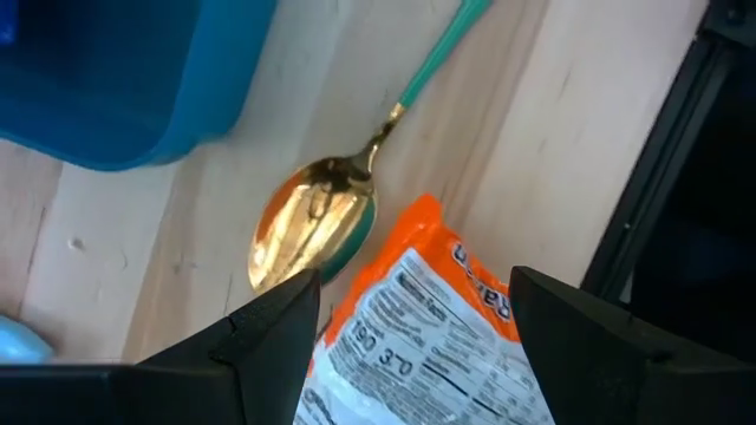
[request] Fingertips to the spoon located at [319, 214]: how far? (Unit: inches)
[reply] Approximately 2.0 in.
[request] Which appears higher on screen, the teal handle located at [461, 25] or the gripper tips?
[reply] The teal handle located at [461, 25] is higher in the photo.
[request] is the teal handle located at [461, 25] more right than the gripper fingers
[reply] yes
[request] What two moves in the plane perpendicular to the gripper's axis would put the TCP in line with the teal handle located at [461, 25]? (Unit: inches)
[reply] Move 0.9 in right and 3.0 in up.
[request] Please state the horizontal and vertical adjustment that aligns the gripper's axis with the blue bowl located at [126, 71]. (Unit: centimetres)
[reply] Shift 11.3 cm left and 5.8 cm up.
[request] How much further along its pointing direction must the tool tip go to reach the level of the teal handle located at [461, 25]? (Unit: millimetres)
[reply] The teal handle located at [461, 25]: 74 mm.
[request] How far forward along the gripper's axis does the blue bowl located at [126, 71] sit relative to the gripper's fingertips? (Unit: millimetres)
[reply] Roughly 67 mm.
